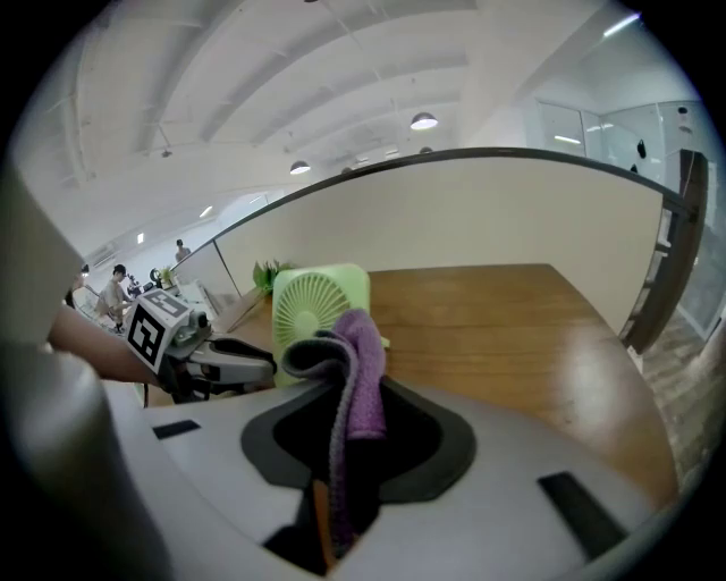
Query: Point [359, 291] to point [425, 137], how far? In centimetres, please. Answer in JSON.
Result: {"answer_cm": 618.1}
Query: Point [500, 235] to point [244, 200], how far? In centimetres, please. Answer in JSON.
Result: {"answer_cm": 592.0}
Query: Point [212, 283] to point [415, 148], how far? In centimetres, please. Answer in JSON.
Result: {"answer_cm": 597.0}
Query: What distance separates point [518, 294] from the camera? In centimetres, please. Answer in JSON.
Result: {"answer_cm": 25.4}
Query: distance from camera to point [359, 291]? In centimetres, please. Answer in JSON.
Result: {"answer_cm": 16.0}
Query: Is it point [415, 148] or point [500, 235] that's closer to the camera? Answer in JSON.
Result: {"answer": "point [500, 235]"}
